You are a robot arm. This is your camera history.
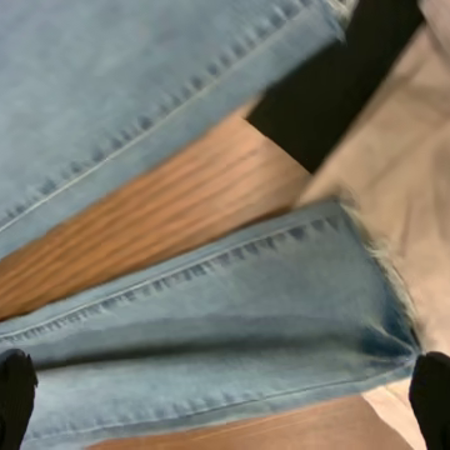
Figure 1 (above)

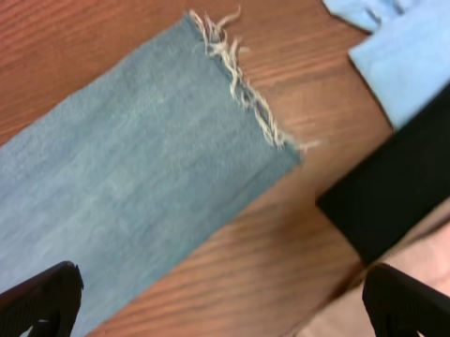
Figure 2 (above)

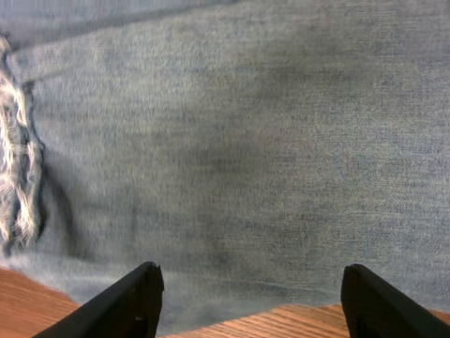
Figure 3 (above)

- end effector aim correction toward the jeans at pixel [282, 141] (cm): 1.8 to the right, 0.8 up
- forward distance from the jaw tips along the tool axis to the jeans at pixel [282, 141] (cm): 10.5
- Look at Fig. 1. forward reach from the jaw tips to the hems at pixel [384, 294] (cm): 14.9
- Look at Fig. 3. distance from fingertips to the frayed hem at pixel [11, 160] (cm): 19.4
